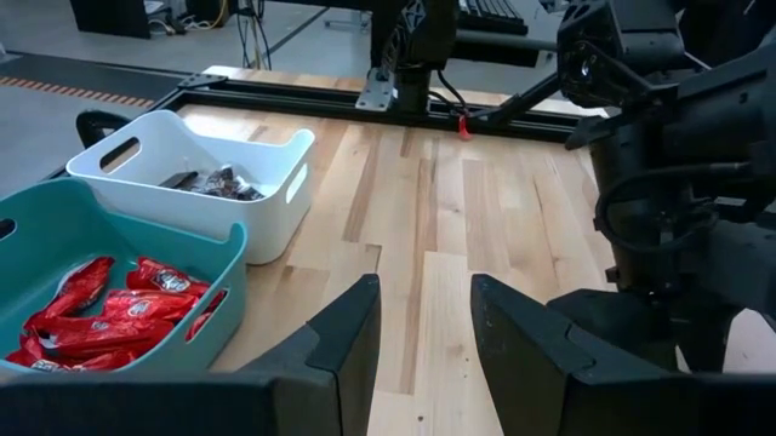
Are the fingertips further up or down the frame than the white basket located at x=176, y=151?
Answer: In the frame, the fingertips appear further down.
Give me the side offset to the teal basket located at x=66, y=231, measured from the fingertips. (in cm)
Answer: That's 29.3 centimetres to the left.
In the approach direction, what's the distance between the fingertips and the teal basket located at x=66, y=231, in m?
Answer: That'd be 0.216 metres.
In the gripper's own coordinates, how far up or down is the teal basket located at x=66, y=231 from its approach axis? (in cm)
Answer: The up/down offset of the teal basket located at x=66, y=231 from the tool axis, in the gripper's own frame, is 6.8 centimetres down.
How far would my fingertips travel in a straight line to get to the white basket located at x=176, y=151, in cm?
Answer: Around 43.9 centimetres to the white basket located at x=176, y=151.
